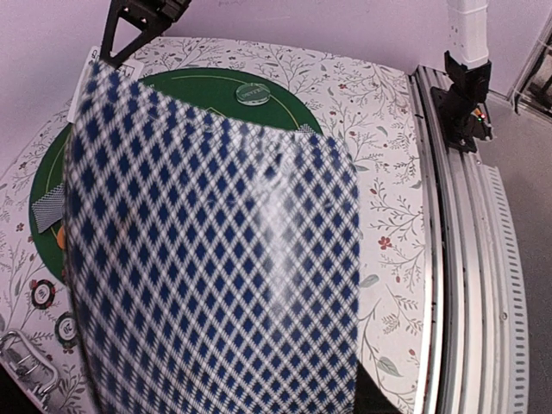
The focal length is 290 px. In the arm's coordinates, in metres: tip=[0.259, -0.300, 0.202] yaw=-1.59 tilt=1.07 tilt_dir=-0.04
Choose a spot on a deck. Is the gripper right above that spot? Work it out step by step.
Deck: pixel (216, 259)
Where the gripper would land: (274, 352)
Gap right in the image ≈ -0.013 m
Gap up in the image ≈ 0.010 m
Image right, in the arm's axes = (cos(yaw), sin(yaw)) = (cos(-1.59), sin(-1.59)) = (-0.019, -1.000)
Image up, in the arm's axes = (-sin(yaw), cos(yaw)) = (1.000, -0.019)
Move = gap right × image right + gap up × image up = -0.013 × (-0.019, -1.000) + 0.010 × (1.000, -0.019) = (0.010, 0.013) m
New position = tip + move = (0.259, -0.300) + (0.010, 0.013) = (0.269, -0.287) m
Distance to move = √(0.010² + 0.013²) = 0.016 m
Lined up (within 0.02 m)? 0.016 < 0.02, so yes
